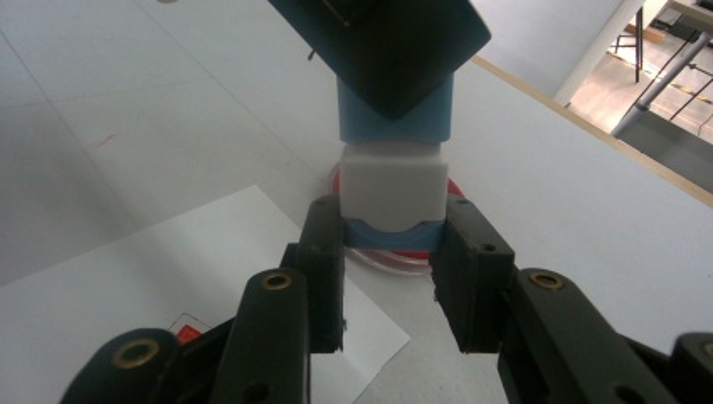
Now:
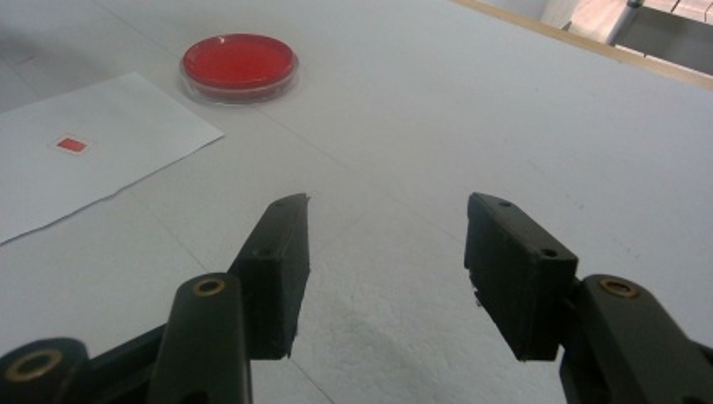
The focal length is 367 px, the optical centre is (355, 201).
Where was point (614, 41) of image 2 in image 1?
[618, 135]
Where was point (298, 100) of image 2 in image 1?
hidden
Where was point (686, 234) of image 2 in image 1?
out of view
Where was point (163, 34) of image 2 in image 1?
[278, 118]
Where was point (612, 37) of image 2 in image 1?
[617, 131]
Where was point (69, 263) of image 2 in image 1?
out of view
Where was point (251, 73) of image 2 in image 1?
hidden
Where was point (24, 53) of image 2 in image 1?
[103, 127]
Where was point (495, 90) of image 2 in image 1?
[671, 271]
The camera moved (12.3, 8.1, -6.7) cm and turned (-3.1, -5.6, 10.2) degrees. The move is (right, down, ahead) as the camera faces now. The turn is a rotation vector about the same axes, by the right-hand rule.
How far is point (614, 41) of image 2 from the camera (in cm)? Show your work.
In image 1: (618, 135)
Lens distortion: small
Without the rotation = (618, 135) rotated by (3.1, 5.6, -10.2) degrees = (661, 55)
Disparity in x = 661 − 614 = 47 px
Pixels from centre = 661 − 355 = 306 px
Depth = (focal length × move right − pixels from centre × move ahead) ÷ disparity = (367 × 12.3 − 306 × (-6.7)) ÷ 47 = (4514.1 − (-2050.2)) ÷ 47 = 6564.3 ÷ 47 = 139.7 cm
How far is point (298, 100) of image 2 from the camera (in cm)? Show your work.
In image 1: hidden, so can't triangulate
Depth by eye ≈ 25.0 cm
